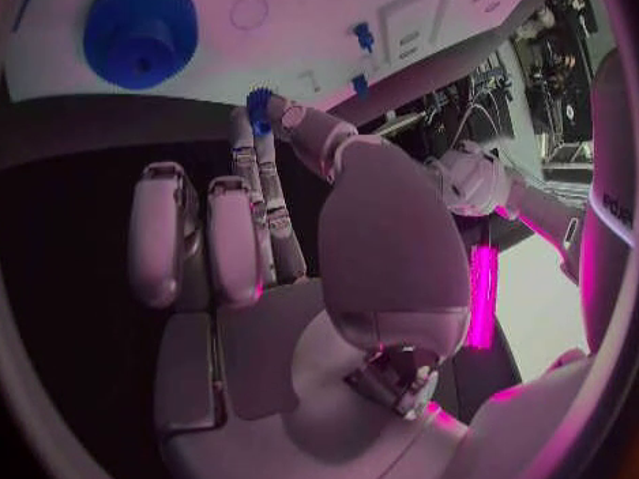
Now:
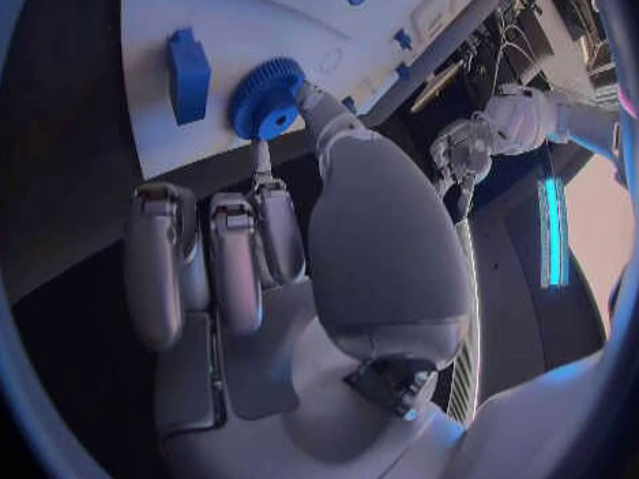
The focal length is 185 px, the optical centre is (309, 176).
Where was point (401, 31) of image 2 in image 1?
[364, 25]
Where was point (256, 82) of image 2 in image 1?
out of view
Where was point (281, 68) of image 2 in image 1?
out of view
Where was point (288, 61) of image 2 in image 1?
out of view
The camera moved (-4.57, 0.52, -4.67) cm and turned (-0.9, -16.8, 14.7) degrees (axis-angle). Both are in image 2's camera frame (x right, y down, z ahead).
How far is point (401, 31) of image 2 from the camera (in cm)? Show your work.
Match in image 1: (364, 25)
Lens distortion: too large to triangulate
Estimated depth ≈ 16.9 cm
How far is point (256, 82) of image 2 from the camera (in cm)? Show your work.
Match in image 1: out of view, so can't triangulate
Estimated depth ≈ 10.1 cm
